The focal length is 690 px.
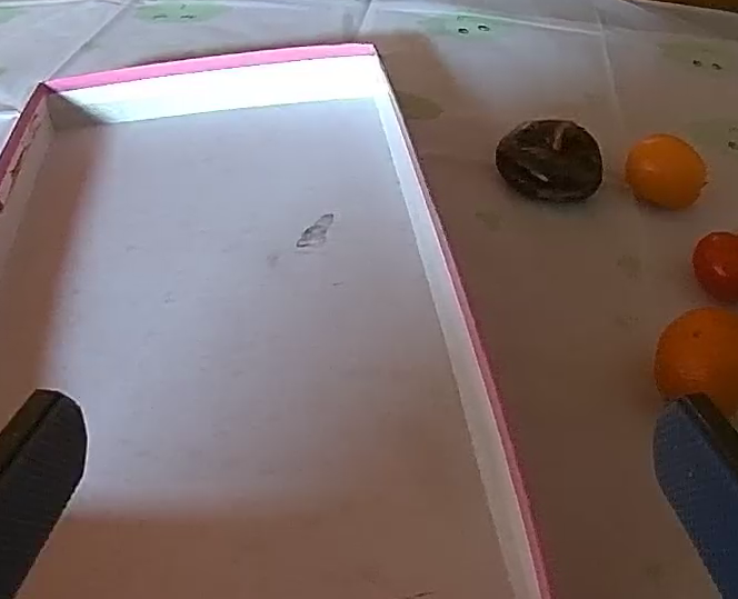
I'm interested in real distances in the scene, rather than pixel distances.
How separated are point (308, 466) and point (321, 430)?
14 millimetres

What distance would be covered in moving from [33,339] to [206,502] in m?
0.099

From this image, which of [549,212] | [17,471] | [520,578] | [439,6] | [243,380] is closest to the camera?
[17,471]

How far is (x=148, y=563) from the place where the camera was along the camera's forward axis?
0.610 ft

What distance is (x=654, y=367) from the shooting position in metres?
0.224

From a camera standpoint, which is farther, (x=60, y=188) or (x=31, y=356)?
(x=60, y=188)

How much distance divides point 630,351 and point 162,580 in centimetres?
18.0

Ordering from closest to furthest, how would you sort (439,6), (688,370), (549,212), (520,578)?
1. (520,578)
2. (688,370)
3. (549,212)
4. (439,6)

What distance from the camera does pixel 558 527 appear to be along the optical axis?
198 millimetres

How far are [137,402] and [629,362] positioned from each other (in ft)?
0.580

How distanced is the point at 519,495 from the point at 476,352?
49 millimetres

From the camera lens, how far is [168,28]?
42.2cm

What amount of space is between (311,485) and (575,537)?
3.24 inches

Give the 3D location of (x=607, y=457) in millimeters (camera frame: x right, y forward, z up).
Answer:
(78, 214, -54)

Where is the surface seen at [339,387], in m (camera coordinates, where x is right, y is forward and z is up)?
(-0.010, 0.231, -0.030)

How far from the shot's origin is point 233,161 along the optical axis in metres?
0.316

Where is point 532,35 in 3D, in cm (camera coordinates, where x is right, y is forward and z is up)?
(10.8, 41.4, 17.1)

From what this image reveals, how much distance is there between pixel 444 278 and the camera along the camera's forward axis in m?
0.236

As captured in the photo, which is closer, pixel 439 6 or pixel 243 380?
pixel 243 380

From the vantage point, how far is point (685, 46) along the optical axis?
0.413 m

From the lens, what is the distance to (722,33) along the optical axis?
0.430 m

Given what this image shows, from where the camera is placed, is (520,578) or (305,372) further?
(305,372)

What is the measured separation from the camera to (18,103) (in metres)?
0.364
